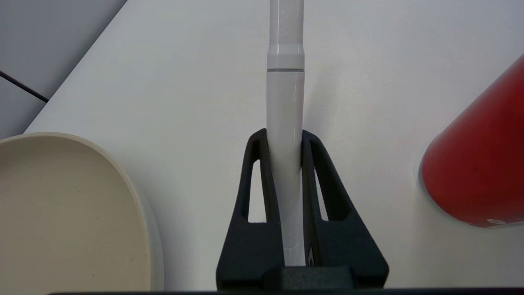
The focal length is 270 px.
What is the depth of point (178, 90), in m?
0.23
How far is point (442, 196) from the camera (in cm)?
13.8
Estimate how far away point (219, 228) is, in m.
0.17
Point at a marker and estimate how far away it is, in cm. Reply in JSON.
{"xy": [285, 102], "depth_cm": 11.1}
